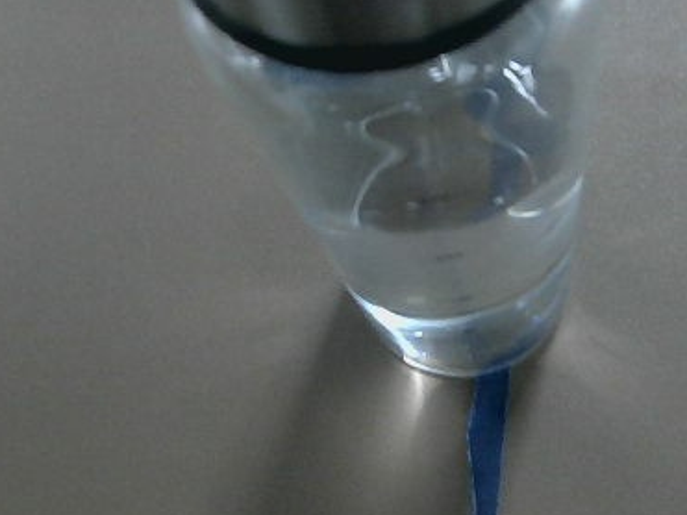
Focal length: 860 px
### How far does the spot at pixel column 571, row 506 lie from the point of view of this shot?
~8.7 inches

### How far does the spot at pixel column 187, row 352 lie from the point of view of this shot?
~10.0 inches

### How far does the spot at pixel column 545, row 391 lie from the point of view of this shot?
~9.1 inches

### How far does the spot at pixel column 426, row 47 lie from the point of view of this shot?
~4.0 inches

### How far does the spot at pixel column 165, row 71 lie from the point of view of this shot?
~11.3 inches

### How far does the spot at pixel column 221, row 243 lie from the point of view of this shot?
~10.3 inches

